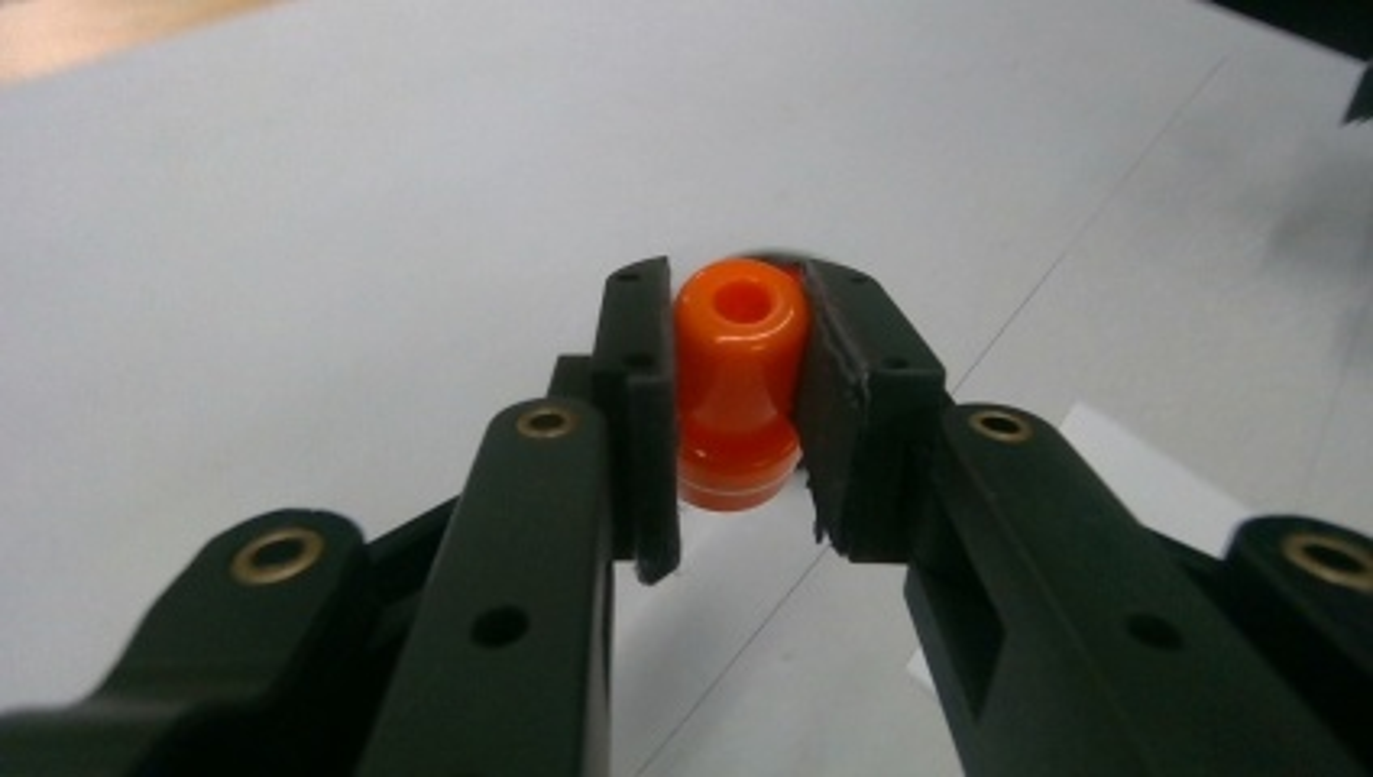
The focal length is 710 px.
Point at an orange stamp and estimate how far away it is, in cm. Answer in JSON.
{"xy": [739, 380], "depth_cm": 10.4}
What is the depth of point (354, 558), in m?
0.061
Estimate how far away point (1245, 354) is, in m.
0.230
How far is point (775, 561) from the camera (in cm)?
16.7
